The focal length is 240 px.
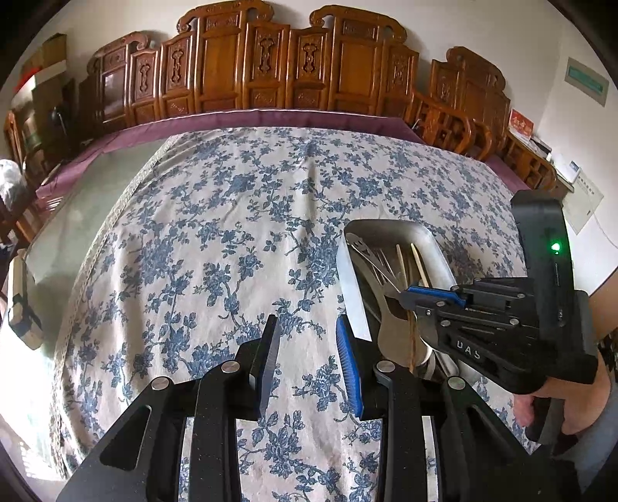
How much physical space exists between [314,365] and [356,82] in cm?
129.4

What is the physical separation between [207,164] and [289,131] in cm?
24.0

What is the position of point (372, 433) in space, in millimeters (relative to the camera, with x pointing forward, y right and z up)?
(178, 61, -163)

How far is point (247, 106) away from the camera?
100.7 cm

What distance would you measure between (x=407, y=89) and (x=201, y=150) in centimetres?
116.4

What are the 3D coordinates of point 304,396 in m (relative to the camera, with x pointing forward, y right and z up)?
(0.199, -0.004, -0.126)

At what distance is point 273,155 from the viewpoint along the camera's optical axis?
45.9 cm

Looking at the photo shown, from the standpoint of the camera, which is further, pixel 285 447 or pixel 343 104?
pixel 343 104

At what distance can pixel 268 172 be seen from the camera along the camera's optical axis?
415 mm

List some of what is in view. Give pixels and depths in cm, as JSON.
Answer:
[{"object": "tray", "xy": [421, 239], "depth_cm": 28.8}, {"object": "blue floral tablecloth", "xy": [232, 232], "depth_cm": 31.6}, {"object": "spoon", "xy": [384, 307], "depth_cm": 24.0}]

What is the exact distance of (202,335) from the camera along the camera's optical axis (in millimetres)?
225

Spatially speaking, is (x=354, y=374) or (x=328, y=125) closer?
(x=354, y=374)

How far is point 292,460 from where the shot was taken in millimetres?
158

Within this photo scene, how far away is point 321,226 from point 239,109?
3.470ft

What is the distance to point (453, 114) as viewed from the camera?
689 millimetres

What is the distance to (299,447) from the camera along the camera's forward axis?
167 mm

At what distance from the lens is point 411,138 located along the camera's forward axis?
35.68 inches

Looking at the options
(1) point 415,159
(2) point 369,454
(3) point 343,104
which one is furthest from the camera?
(3) point 343,104
